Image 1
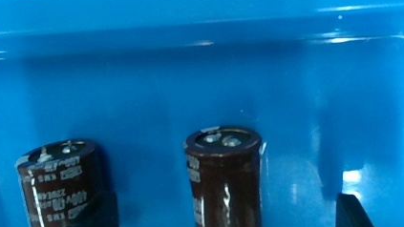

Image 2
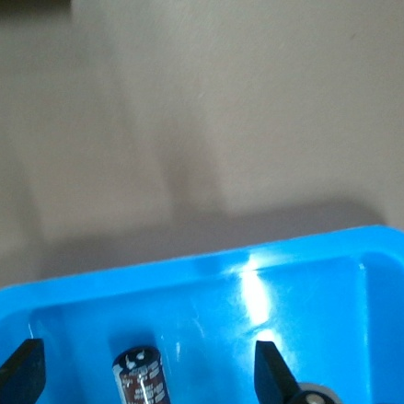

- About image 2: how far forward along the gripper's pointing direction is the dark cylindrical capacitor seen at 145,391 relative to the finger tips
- ~0.039 meters
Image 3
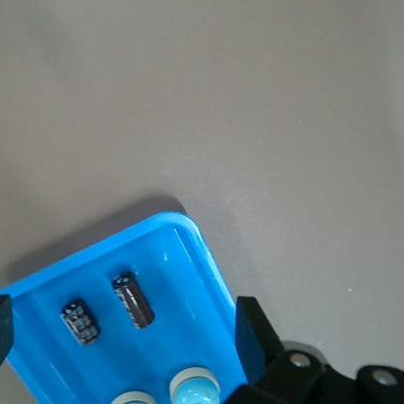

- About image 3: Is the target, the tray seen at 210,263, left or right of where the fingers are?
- right
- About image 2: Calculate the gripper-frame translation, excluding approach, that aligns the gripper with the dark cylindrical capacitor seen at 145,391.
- left by 0.006 meters / down by 0.038 meters
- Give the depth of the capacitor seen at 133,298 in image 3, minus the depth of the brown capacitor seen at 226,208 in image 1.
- 0.295 meters
